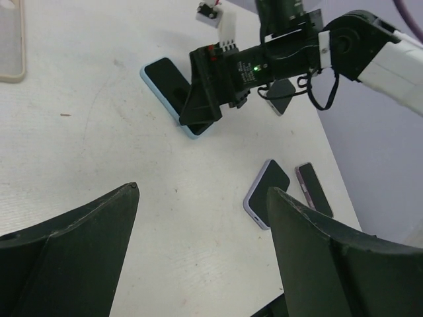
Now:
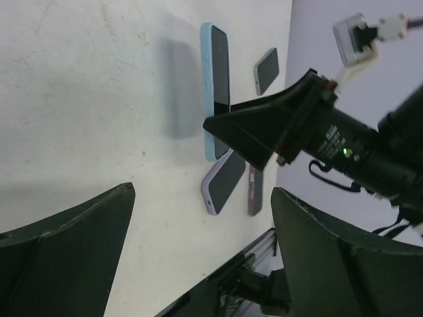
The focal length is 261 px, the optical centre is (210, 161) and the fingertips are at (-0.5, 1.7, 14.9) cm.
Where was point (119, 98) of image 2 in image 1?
[144, 158]
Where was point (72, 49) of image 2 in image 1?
[105, 140]
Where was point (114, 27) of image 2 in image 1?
[128, 117]
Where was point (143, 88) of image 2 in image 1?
[161, 146]
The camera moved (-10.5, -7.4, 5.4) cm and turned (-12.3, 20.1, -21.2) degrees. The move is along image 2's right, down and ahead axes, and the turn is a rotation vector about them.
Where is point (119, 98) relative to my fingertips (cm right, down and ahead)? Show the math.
In image 1: (144, 158)
Lens distortion: small
Corrected for the turn = (144, 158) rotated by (12.3, -20.1, 21.2) degrees = (48, 48)
Disparity in x = 48 - 119 = -71 px
Pixels from centre = 48 - 210 = -162 px
Depth = (focal length * move right - pixels from centre * move ahead) / disparity = (261 * (-10.5) - (-162) * 5.4) / (-71) = (-2740.5 - (-874.8)) / (-71) = -1865.7 / (-71) = 26.3 cm
Right of the camera = (x - centre x) * depth / focal length = (119 - 210) * 26.3 / 261 = -9.2 cm
Down from the camera = (y - centre y) * depth / focal length = (98 - 161) * 26.3 / 261 = -6.3 cm
Offset = (right, down, depth) - fingertips = (-9.2, -6.3, 26.3) - (-0.5, 1.7, 14.9) = (-8.7, -8.0, 11.4) cm
Is that point where the fingertips would close? no
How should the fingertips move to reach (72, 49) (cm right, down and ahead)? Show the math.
In image 1: (105, 140)
Lens distortion: small
Corrected for the turn = (105, 140) rotated by (12.3, -20.1, 21.2) degrees = (-2, 0)
Disparity in x = -2 - 72 = -74 px
Pixels from centre = -2 - 210 = -212 px
Depth = (focal length * move right - pixels from centre * move ahead) / disparity = (261 * (-10.5) - (-212) * 5.4) / (-74) = (-2740.5 - (-1144.8)) / (-74) = -1595.7 / (-74) = 21.6 cm
Right of the camera: about -11.6 cm
Down from the camera: about -9.4 cm
Offset = (right, down, depth) - fingertips = (-11.6, -9.4, 21.6) - (-0.5, 1.7, 14.9) = (-11.1, -11.1, 6.7) cm
Is that point where the fingertips would close? no
